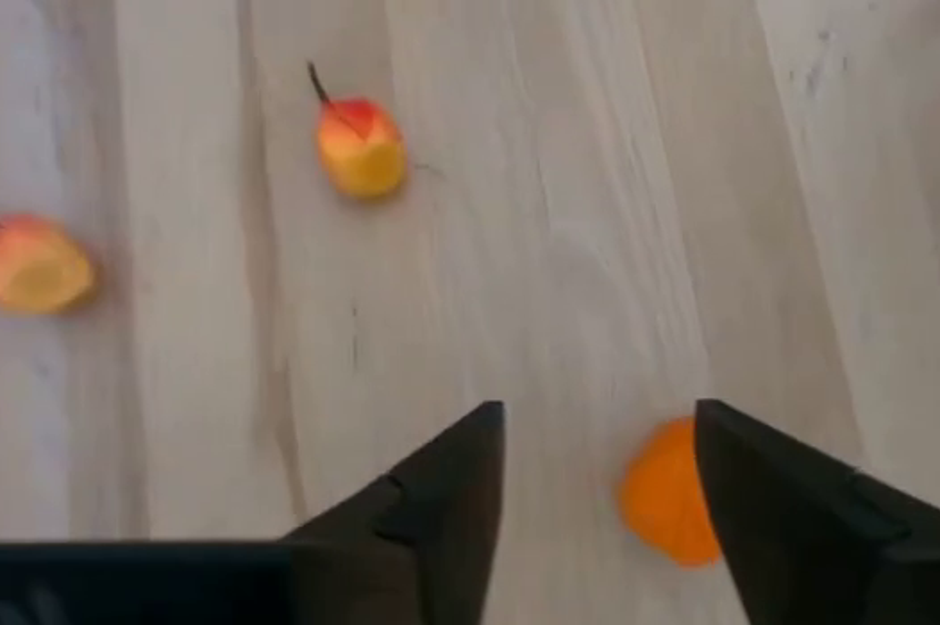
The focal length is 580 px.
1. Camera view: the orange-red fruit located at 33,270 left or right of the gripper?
Going by the photo, left.
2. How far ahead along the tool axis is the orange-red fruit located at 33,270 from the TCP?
About 6.7 centimeters.
